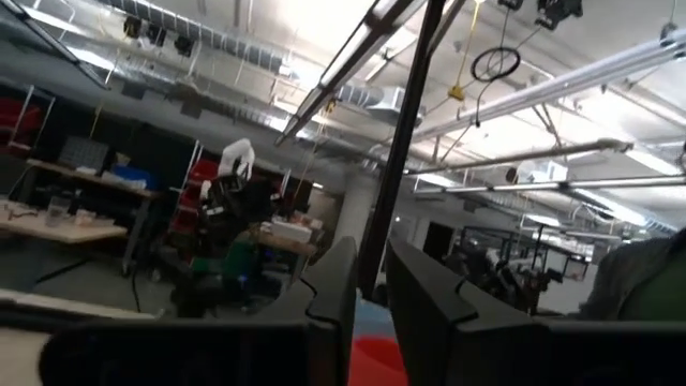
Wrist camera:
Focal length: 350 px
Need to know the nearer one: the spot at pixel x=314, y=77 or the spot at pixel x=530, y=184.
The spot at pixel x=314, y=77 is closest.
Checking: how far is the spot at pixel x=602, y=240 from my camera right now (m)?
The camera is 5.01 metres from the spot at pixel x=602, y=240.
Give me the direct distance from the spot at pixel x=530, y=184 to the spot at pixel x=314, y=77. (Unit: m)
Best guess: 3.21 metres.
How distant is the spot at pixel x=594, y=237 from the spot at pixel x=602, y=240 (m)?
approx 0.12 metres
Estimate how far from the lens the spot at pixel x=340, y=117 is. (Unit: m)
It's about 4.84 metres away.
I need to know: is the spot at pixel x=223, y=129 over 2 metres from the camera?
yes
